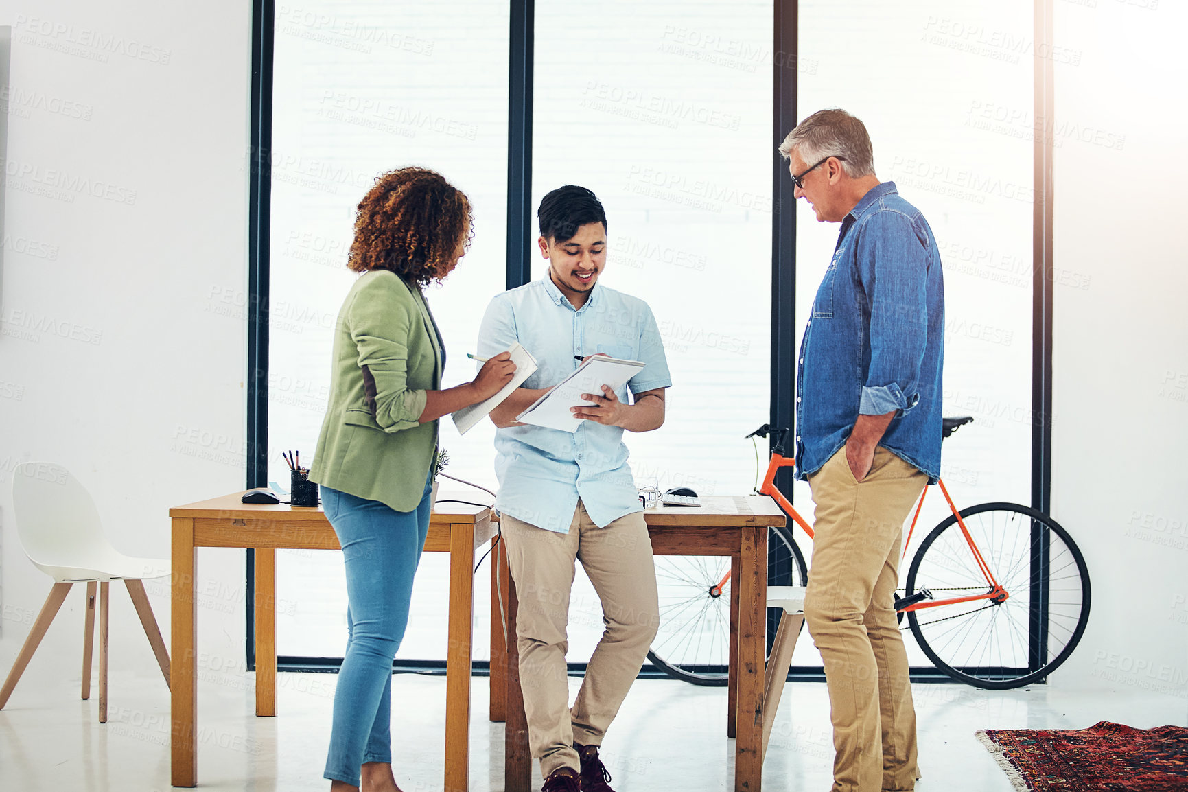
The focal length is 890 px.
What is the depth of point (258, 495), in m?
2.447
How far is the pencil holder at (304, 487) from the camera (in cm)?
237.7
